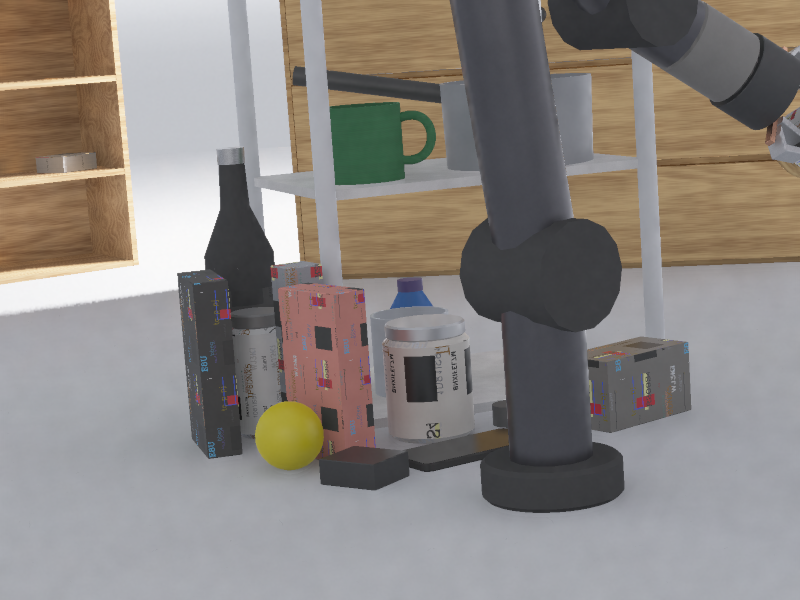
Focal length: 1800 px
Question: Please verify whether the lens is less than 3 m from point column 202, row 181. Reply YES or NO.
Answer: NO

Question: Would the ball seen at column 289, row 435 be farther from the viewpoint than point column 151, row 415? Reply YES or NO.
Answer: NO

Question: How far from the ball seen at column 289, row 435 is point column 660, row 413? No need to be exact.
Answer: about 0.4 m

